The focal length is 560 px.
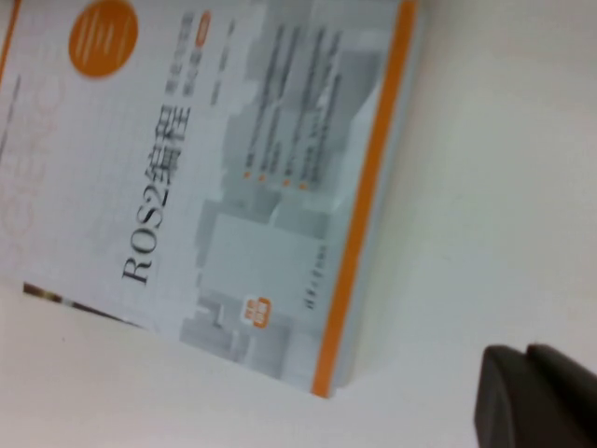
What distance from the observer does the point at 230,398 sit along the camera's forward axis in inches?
12.05

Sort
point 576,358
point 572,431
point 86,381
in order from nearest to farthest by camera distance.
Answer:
point 572,431, point 576,358, point 86,381

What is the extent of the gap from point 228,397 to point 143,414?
58 mm

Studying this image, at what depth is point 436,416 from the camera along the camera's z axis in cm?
26.1

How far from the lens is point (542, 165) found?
26.1 centimetres

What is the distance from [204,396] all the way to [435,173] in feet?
0.563

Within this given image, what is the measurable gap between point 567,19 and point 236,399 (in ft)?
0.823

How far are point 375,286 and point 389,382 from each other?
0.153ft

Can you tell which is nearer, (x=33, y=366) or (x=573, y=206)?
(x=573, y=206)

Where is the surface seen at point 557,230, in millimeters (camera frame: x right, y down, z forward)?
(115, -3, 253)

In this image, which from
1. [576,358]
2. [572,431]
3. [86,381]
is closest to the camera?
[572,431]

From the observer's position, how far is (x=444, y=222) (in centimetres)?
27.4

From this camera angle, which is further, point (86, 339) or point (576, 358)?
point (86, 339)

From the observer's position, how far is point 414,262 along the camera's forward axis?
0.908 ft

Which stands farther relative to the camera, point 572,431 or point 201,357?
point 201,357

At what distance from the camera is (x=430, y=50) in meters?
0.294

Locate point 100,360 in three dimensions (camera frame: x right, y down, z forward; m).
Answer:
(-0.120, 0.076, 0.347)

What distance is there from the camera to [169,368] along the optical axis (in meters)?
0.325

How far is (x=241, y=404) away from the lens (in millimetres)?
303

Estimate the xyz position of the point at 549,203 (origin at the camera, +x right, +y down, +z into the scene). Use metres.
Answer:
(0.114, -0.015, 0.257)

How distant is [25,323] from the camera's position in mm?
377

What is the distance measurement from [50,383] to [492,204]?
28.5 centimetres

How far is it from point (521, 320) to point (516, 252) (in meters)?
0.031
